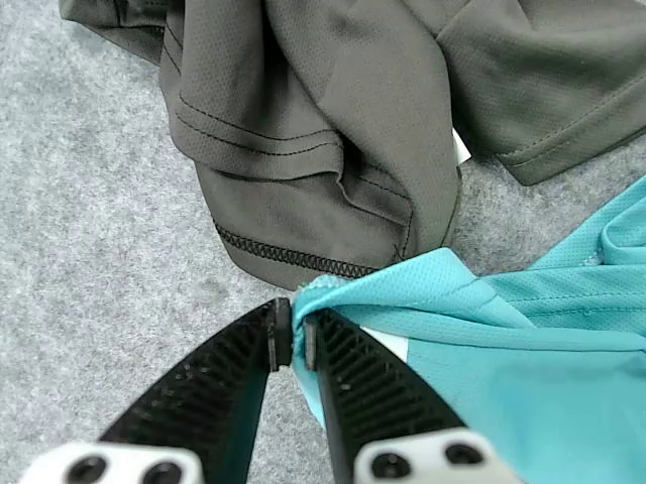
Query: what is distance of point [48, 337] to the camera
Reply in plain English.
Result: Approximately 21.1cm.
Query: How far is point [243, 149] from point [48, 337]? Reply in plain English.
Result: Around 12.8cm, point to point.
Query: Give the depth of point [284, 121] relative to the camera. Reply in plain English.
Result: Roughly 18.6cm from the viewpoint.
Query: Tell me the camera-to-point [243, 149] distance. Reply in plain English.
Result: Estimated at 17.4cm.
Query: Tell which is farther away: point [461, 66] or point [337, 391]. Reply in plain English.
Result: Point [461, 66] sits farther back.
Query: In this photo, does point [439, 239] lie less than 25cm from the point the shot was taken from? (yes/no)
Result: Yes
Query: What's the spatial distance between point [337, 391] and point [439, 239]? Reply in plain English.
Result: Looks like 8.4cm.
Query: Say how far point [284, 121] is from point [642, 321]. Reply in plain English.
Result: ~15.0cm
